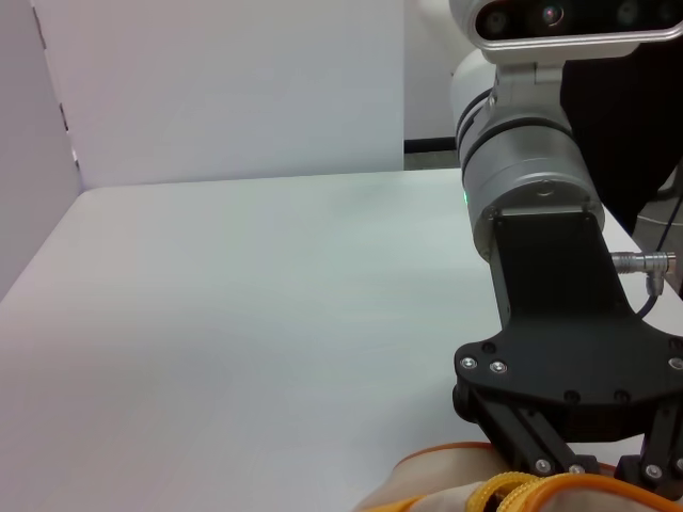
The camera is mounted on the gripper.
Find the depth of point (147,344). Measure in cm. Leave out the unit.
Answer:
55.2
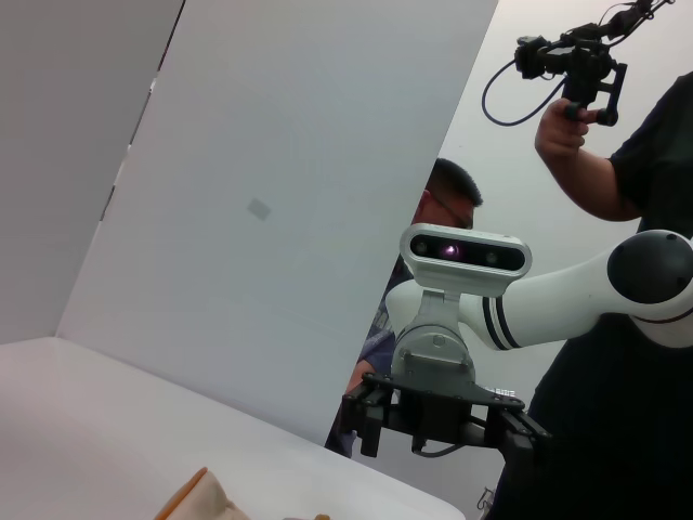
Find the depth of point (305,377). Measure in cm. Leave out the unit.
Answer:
92.1
